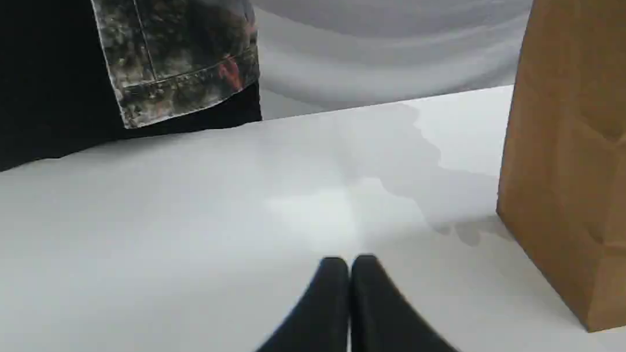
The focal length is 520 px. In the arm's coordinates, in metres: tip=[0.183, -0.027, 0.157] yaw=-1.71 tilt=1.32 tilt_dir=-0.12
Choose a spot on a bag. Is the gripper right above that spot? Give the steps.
Bag: at (612, 164)
Where the gripper would land: below the picture
Error right in the picture ≈ 0.137 m
Error up in the picture ≈ 0.144 m
Picture right, in the arm's axes = (cos(yaw), sin(yaw)) = (cos(-1.71), sin(-1.71)) = (-0.139, -0.990)
Picture up, in the arm's axes = (-sin(yaw), cos(yaw)) = (0.990, -0.139)
Move = error right × picture right + error up × picture up = 0.137 × (-0.139, -0.990) + 0.144 × (0.990, -0.139) = (0.124, -0.156) m
Target = tip + move = (0.183, -0.027) + (0.124, -0.156) = (0.307, -0.183) m
Distance to move = √(0.124² + (-0.156)²) = 0.199 m
Lined up (within 0.02 m)? 0.199 ≥ 0.02, so no
